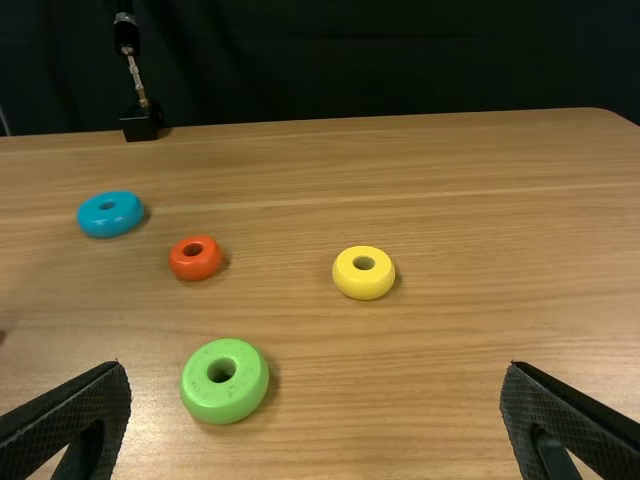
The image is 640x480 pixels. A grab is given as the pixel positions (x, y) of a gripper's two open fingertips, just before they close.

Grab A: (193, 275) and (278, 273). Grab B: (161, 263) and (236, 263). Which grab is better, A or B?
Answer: B

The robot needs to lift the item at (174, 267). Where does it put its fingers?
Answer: [[159, 275], [234, 253]]

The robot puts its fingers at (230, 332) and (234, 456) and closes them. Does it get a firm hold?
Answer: Yes

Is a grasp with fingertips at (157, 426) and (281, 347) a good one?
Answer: Yes

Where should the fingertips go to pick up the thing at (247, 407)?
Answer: [[166, 413], [283, 364]]

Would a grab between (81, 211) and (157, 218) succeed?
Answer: Yes

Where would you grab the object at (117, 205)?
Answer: [[70, 234], [154, 206]]

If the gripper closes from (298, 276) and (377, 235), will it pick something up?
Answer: No

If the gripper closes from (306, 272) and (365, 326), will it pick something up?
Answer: No

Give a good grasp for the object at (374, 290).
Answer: [[319, 276], [406, 282]]

